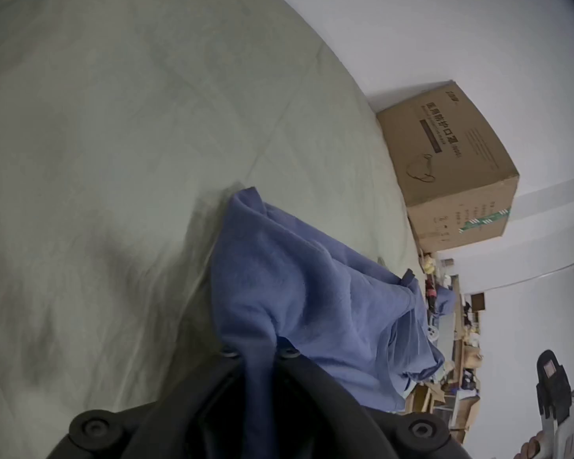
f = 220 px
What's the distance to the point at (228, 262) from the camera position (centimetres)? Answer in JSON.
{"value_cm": 11.0}
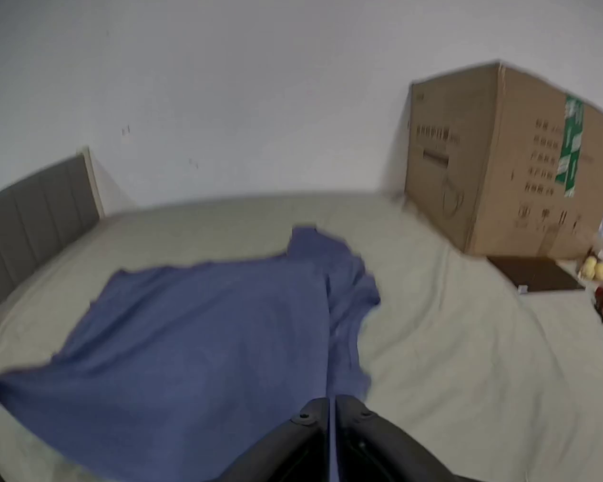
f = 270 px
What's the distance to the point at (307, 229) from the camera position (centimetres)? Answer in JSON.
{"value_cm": 67.5}
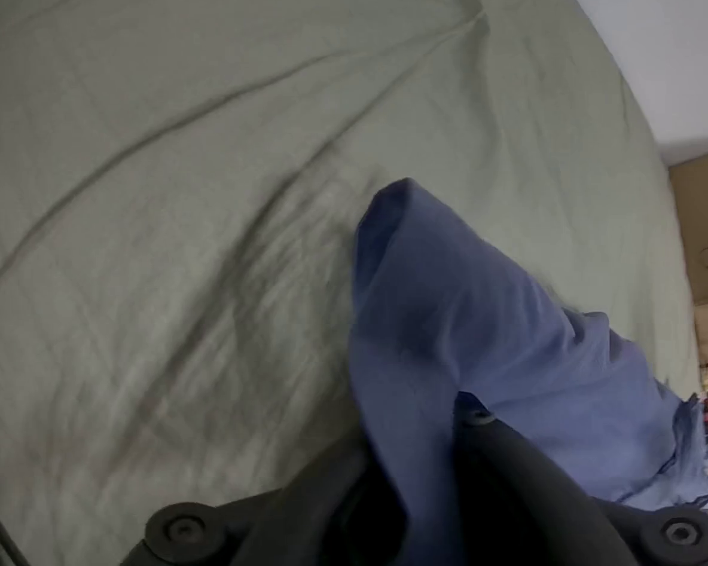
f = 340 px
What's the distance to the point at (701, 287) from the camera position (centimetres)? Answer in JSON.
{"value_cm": 58.4}
